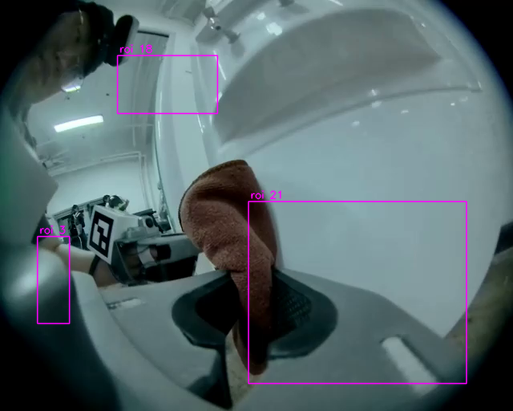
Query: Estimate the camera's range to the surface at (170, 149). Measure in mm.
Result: 458 mm
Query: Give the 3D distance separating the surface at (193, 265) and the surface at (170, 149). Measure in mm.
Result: 545 mm
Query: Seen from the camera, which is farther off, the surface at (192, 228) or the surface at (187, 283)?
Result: the surface at (192, 228)
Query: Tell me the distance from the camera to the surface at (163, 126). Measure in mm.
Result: 446 mm
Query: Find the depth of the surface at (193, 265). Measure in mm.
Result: 172 mm
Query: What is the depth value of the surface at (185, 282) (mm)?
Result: 66 mm
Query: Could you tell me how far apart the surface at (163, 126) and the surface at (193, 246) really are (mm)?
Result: 660 mm
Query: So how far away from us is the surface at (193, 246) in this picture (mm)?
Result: 149 mm
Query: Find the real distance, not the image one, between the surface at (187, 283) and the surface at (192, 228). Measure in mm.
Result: 41 mm
